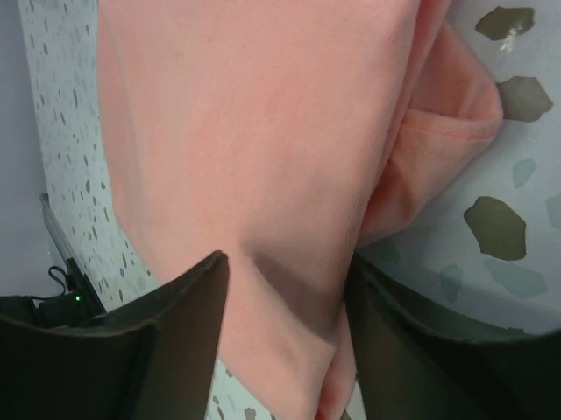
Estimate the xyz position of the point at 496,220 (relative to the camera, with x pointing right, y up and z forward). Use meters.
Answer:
(0.064, -0.001, 0.105)

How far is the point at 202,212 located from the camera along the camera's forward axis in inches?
6.75

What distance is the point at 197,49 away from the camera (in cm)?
14.9

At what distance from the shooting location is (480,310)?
0.376 ft

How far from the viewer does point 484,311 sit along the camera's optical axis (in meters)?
0.114

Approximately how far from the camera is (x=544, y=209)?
0.313 ft

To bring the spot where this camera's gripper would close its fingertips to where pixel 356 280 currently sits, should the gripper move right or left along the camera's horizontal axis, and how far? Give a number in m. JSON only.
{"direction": "right", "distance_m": 0.024}

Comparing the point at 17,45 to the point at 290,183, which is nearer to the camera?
the point at 290,183

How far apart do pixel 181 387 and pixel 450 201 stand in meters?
0.097

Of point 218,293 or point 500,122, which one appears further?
point 218,293

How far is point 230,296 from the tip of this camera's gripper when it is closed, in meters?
0.043

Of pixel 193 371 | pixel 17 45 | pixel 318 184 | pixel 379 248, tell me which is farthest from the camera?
pixel 17 45

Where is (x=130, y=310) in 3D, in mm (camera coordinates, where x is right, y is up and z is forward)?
(-38, -23, 83)

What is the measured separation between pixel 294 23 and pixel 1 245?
2.844 ft

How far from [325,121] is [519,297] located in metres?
0.081

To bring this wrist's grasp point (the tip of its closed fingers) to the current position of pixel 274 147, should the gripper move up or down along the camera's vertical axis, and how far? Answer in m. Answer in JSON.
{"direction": "up", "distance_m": 0.042}

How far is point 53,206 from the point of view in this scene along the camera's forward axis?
2.186ft

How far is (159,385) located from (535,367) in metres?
0.062

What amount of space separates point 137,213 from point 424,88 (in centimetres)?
20.3

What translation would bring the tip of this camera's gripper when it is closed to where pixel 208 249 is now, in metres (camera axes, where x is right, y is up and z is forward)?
(-0.039, 0.000, 0.027)

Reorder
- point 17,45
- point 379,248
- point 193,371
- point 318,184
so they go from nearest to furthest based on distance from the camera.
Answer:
point 193,371, point 318,184, point 379,248, point 17,45

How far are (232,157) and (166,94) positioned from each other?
0.063 meters

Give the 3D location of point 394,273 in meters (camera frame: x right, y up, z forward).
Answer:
(0.042, -0.023, 0.136)

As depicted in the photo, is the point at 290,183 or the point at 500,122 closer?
the point at 500,122

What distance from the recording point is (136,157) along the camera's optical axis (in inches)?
8.47

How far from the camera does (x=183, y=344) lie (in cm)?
8.0

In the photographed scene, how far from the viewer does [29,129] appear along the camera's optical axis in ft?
2.055
